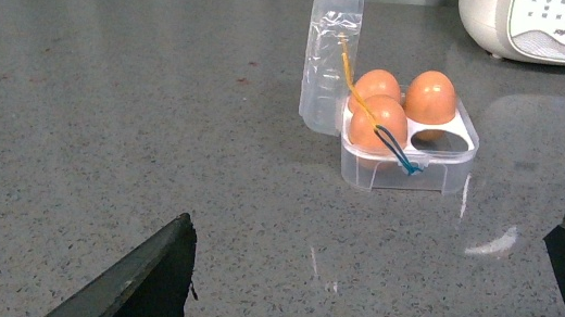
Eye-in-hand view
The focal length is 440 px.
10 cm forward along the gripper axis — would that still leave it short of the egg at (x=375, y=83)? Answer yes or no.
yes

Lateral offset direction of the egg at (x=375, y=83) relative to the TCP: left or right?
right

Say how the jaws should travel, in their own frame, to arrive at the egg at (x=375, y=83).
right: 2.5 cm; down: 6.2 cm; forward: 23.8 cm

